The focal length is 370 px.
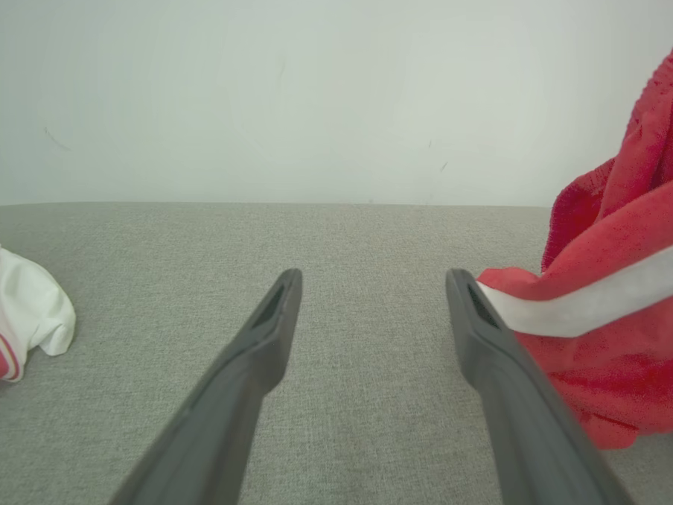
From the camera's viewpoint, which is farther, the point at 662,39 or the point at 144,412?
the point at 662,39

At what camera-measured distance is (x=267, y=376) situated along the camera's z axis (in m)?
0.08

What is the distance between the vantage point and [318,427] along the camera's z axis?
19.6 cm

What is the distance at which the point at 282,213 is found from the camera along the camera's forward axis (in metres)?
0.39

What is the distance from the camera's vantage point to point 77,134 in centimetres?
50.8

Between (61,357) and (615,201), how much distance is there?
0.29m

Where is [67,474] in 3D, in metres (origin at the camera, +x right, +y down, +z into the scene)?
(-0.124, 0.103, 0.175)

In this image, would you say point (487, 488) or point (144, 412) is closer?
point (487, 488)

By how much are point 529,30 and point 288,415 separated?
580 millimetres

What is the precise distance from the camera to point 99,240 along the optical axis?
331 millimetres

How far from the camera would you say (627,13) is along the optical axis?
1.578ft

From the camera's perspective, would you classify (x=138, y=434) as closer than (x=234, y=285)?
Yes

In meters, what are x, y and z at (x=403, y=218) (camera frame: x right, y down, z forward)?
(0.075, -0.037, 0.401)

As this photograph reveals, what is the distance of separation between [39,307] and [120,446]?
10.6cm

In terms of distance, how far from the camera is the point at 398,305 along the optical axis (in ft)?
0.89

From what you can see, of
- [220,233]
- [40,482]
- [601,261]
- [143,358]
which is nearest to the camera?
[601,261]

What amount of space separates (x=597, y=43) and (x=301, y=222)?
0.53 metres

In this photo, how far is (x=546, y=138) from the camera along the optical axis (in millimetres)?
578

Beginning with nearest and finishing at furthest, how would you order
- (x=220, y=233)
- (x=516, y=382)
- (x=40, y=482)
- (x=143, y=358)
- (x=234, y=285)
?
(x=516, y=382), (x=40, y=482), (x=143, y=358), (x=234, y=285), (x=220, y=233)

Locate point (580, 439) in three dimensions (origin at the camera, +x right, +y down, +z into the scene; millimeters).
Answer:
(39, 30, 56)

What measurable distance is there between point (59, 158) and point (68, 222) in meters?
0.23

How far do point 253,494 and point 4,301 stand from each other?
0.598 feet

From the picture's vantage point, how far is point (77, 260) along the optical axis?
11.99 inches
